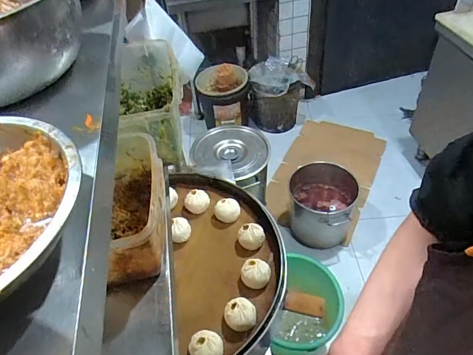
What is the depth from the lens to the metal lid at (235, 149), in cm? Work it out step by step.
Opposite edges: (189, 154), (270, 153)
Actual size parallel to the image plane ≈ 27.6 cm
Size in pixels = √((270 - 189)² + (154 - 153)²) = 81 px
Focal length ≈ 380 px
Distance = focal length · actual size / size in pixels = 380 · 27.6 / 81 = 129.5 cm
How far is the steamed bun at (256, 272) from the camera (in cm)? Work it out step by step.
Opposite edges: (256, 258), (256, 289)
Actual size parallel to the image plane ≈ 6.3 cm
Size in pixels = 289 - 258 = 31 px
Distance = focal length · actual size / size in pixels = 380 · 6.3 / 31 = 77.2 cm
